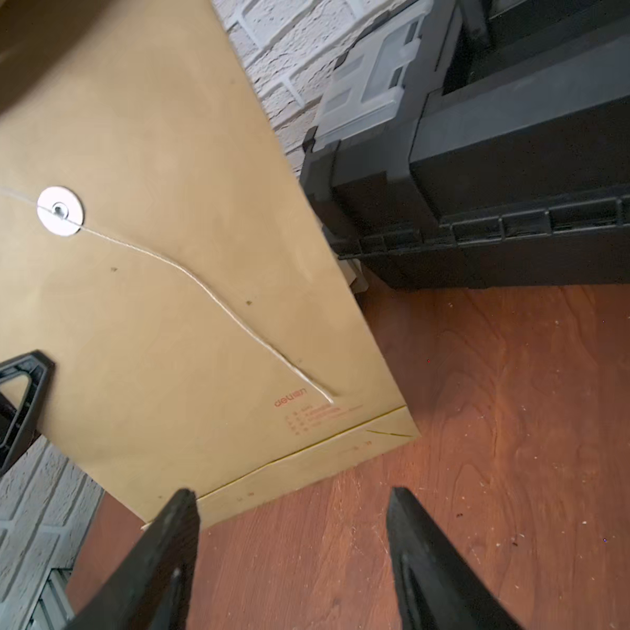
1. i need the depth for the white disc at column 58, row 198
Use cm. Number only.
18.3
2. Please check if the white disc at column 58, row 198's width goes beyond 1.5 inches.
no
